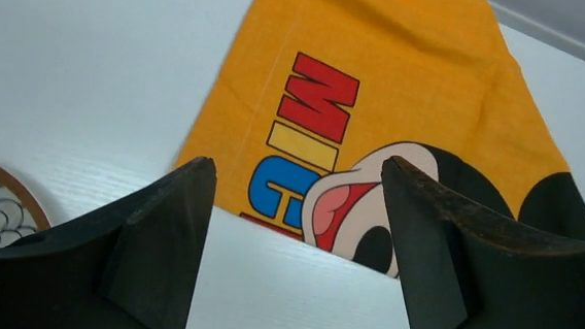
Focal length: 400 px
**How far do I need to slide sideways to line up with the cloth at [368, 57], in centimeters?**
right 6.9 centimeters

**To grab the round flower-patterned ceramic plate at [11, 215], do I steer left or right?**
left

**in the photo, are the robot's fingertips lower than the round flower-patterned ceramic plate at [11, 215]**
no

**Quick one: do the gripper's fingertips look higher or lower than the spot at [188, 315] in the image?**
higher

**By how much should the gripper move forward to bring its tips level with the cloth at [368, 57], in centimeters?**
around 25.8 centimeters

